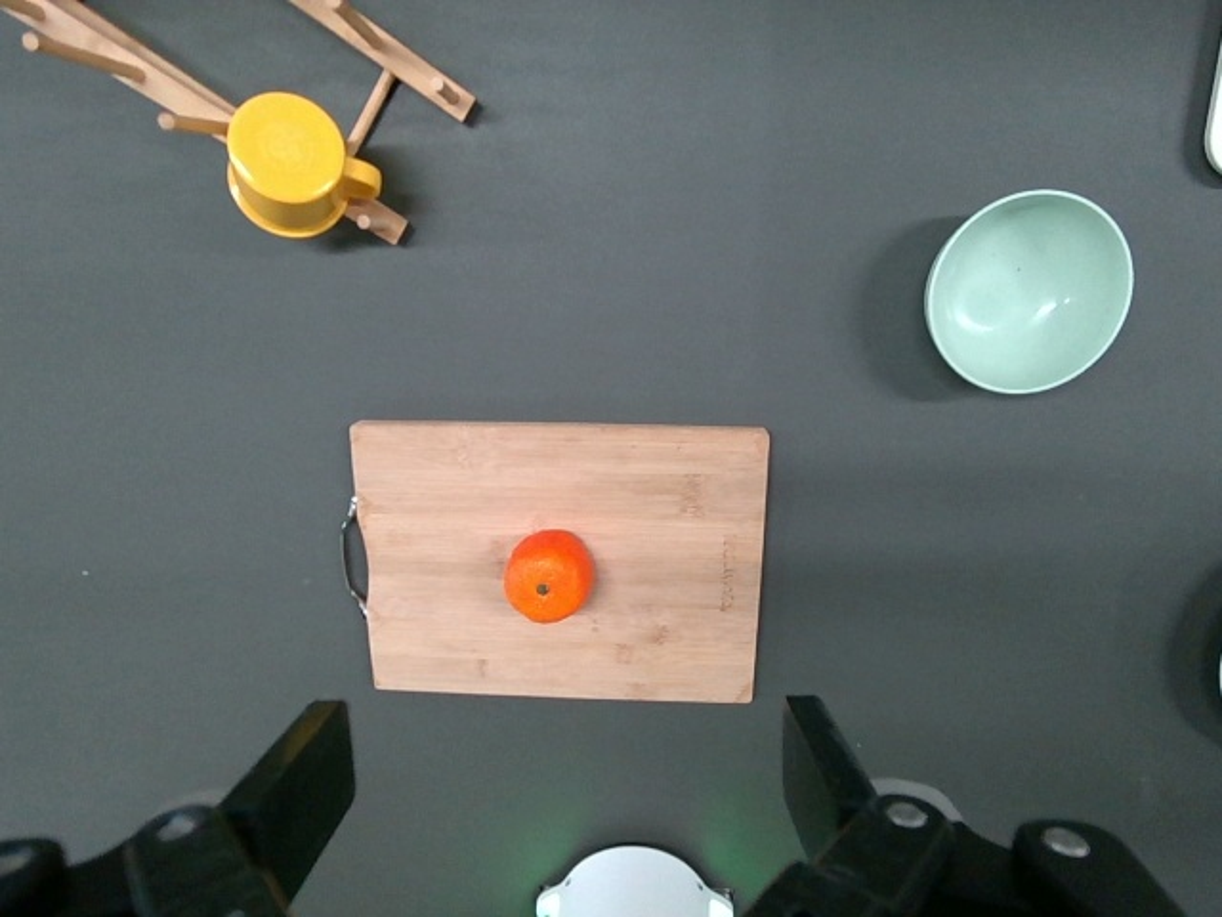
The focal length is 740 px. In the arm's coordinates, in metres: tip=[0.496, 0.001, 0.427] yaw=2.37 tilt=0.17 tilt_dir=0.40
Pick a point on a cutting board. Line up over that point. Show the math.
Cutting board: pixel (663, 501)
Where the gripper would land: (638, 413)
Gap right in the image: about 0.019 m
Gap up in the image: about -0.068 m
Image right, in the arm's axes = (cos(yaw), sin(yaw)) = (cos(2.37), sin(2.37)) = (-0.717, 0.697)
Image up, in the arm's axes = (-sin(yaw), cos(yaw)) = (-0.697, -0.717)
Move = gap right * image right + gap up * image up = 0.019 * (-0.717, 0.697) + (-0.068) * (-0.697, -0.717) = (0.034, 0.062) m
Target = tip + move = (0.496, 0.001) + (0.034, 0.062) = (0.530, 0.063) m
Length of the move = sqrt(0.034^2 + 0.062^2) = 0.071 m
Lined up before moving (within 0.02 m)? 0.071 >= 0.02, so no
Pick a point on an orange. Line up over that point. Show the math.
Orange: pixel (548, 572)
Where the gripper would land: (638, 413)
Gap right in the image: about -0.066 m
Gap up in the image: about -0.107 m
Image right, in the arm's axes = (cos(yaw), sin(yaw)) = (cos(2.37), sin(2.37)) = (-0.717, 0.697)
Image up, in the arm's axes = (-sin(yaw), cos(yaw)) = (-0.697, -0.717)
Move = gap right * image right + gap up * image up = -0.066 * (-0.717, 0.697) + (-0.107) * (-0.697, -0.717) = (0.122, 0.031) m
Target = tip + move = (0.496, 0.001) + (0.122, 0.031) = (0.618, 0.032) m
Length of the move = sqrt(0.122^2 + 0.031^2) = 0.126 m
Lined up before moving (within 0.02 m)? 0.126 >= 0.02, so no
